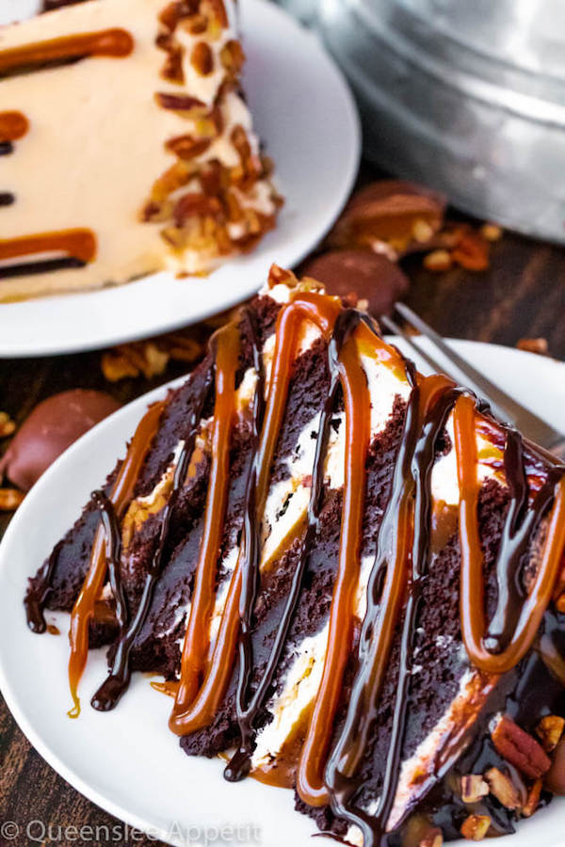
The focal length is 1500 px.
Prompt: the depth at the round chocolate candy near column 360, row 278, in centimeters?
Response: 44.1

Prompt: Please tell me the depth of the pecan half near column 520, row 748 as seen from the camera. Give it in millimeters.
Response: 301

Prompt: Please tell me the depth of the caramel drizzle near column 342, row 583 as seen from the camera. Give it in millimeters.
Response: 314

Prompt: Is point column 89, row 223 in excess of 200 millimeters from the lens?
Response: Yes.

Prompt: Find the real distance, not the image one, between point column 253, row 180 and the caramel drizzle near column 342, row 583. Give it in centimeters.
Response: 16.2

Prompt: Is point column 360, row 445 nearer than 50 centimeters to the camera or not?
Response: Yes.

